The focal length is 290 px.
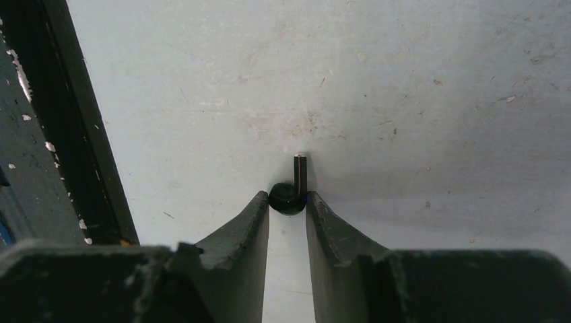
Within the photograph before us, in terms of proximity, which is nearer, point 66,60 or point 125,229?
point 66,60

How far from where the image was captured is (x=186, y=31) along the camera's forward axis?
12.3 centimetres

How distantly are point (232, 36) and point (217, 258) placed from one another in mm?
92

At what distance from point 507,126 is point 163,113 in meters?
0.15

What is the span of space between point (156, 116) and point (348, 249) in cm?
11.5

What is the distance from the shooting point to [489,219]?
0.14 m

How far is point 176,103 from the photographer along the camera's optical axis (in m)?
0.14

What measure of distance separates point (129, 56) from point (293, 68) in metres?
0.08

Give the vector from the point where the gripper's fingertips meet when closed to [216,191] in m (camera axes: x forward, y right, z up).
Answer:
(0.009, -0.038, 0.002)

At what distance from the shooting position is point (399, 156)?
0.13 meters

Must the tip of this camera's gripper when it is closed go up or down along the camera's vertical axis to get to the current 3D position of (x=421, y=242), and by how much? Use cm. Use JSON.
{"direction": "down", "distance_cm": 2.5}

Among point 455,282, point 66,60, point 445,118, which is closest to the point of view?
point 455,282

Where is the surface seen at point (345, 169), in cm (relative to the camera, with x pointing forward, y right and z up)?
(14.1, 2.8, -0.4)

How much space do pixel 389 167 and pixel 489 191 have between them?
48 mm

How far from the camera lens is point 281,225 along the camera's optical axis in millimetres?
162

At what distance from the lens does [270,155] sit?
0.14m

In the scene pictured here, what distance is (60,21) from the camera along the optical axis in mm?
136

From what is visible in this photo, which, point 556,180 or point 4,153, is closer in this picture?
point 556,180

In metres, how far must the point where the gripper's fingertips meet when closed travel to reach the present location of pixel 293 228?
0.02

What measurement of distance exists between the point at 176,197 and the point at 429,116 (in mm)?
136

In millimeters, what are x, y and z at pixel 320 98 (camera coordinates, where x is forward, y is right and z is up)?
(128, 14, 28)

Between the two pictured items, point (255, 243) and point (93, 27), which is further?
point (93, 27)

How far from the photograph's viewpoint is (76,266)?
0.110 ft

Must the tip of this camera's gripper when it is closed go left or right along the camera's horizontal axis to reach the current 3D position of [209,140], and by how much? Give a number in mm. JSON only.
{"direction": "left", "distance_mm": 38}

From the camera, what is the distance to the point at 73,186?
0.17 m

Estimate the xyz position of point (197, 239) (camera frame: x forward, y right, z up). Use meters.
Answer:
(0.176, -0.055, -0.047)

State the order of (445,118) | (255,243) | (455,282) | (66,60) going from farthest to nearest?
(66,60) → (445,118) → (255,243) → (455,282)
